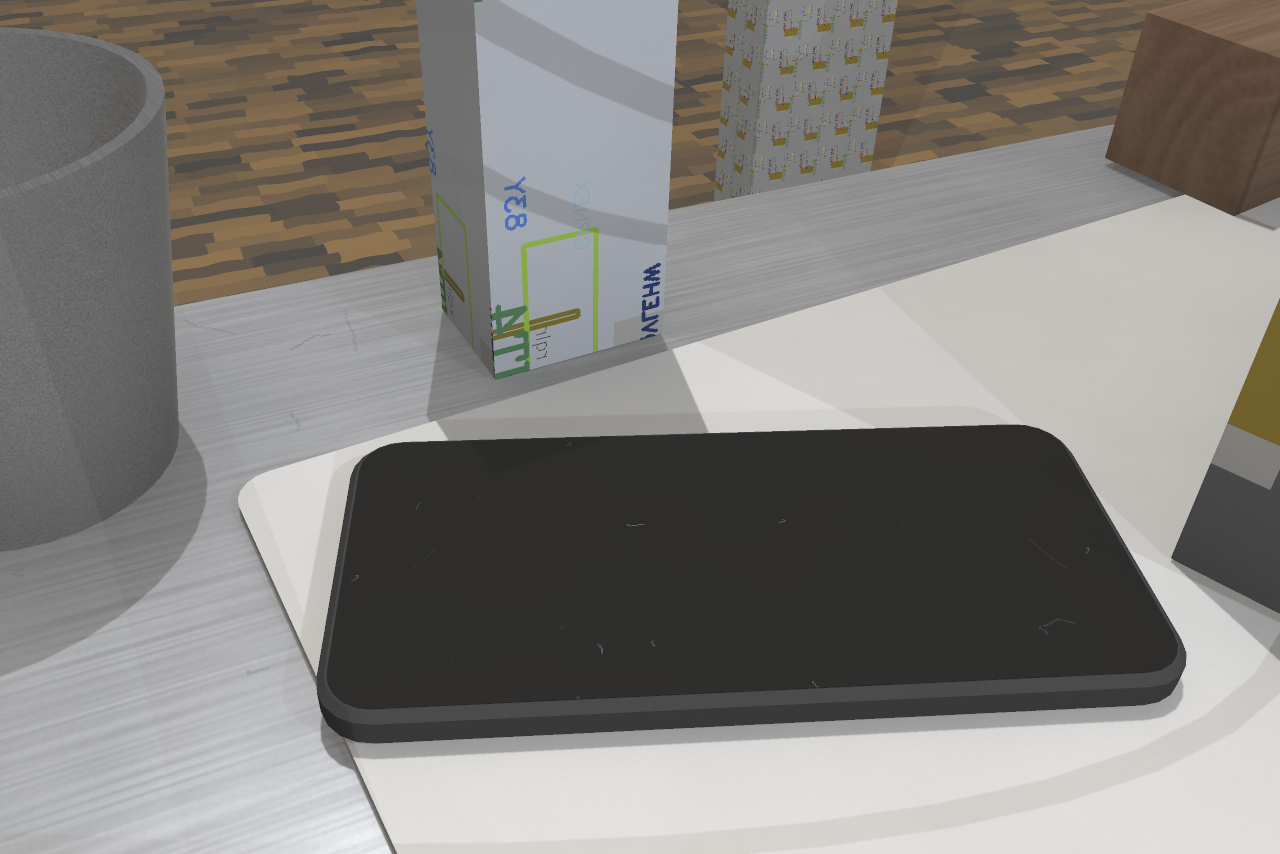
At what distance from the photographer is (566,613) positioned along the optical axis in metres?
0.22

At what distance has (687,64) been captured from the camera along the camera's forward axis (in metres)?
2.99

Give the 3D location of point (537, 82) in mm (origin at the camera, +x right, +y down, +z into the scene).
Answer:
(-22, -73, 251)

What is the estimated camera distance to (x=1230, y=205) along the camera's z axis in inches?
14.43

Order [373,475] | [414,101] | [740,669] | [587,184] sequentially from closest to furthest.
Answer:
1. [740,669]
2. [373,475]
3. [587,184]
4. [414,101]

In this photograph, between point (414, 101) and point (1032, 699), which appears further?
point (414, 101)

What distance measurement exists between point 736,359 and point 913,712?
11.4 cm

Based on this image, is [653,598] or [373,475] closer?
[653,598]

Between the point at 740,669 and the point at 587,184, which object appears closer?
the point at 740,669

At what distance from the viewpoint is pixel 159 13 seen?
124.81 inches

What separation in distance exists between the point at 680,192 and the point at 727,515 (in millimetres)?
2243

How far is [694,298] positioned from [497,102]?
94 mm

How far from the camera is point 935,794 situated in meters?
0.20

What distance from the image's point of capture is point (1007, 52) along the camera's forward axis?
311.9cm

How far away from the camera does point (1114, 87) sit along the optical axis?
294.6cm

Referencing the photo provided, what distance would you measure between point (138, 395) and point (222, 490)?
1.13 inches

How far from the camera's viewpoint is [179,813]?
193 millimetres

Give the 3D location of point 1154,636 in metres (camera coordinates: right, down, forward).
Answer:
(0.094, 0.038, 0.216)

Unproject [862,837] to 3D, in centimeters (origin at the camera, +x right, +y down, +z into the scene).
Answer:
(3.6, 6.6, 19.1)

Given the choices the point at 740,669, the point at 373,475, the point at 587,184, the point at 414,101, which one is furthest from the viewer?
the point at 414,101

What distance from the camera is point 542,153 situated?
0.857ft

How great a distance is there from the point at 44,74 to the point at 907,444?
0.20 metres

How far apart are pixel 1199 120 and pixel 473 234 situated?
236 mm
